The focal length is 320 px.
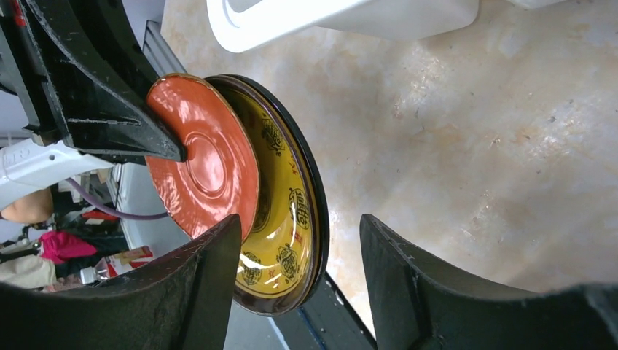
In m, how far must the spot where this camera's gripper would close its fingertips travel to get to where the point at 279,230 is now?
0.043

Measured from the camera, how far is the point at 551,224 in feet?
0.596

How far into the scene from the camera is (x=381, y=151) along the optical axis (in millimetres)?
261

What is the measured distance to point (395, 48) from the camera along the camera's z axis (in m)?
0.242

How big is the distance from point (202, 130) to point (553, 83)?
0.205 meters

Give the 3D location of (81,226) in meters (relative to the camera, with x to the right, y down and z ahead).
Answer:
(-1.910, 0.414, 2.619)

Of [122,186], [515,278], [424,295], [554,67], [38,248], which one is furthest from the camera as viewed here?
[38,248]

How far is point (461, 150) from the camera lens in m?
0.214

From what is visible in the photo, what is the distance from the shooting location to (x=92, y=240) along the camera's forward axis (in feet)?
8.670

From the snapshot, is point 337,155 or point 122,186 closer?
point 337,155

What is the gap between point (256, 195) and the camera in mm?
174

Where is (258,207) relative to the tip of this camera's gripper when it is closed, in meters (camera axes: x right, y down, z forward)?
(-0.027, -0.002, 0.040)

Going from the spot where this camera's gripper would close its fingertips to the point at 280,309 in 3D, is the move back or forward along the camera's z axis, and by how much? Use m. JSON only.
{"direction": "forward", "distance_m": 0.038}

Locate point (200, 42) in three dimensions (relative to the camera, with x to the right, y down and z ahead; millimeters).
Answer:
(-162, -201, 469)

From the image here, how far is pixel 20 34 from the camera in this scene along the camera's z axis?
0.187 m

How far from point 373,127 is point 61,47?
8.58 inches

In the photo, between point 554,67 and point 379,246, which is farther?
point 554,67

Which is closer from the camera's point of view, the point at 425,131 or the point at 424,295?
the point at 424,295

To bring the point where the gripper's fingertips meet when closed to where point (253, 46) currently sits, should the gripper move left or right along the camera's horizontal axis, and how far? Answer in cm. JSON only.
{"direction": "left", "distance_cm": 1.9}

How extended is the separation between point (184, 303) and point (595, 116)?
21.0cm

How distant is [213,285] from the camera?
10.2cm

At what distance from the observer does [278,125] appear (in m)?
0.152

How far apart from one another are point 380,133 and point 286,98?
0.126 m

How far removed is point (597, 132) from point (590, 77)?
2.9 centimetres

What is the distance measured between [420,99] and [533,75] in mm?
70

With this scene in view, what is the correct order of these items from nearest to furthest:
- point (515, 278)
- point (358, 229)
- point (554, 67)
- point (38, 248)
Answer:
point (554, 67)
point (515, 278)
point (358, 229)
point (38, 248)

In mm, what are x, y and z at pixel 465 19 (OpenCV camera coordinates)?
(97, -98, 194)
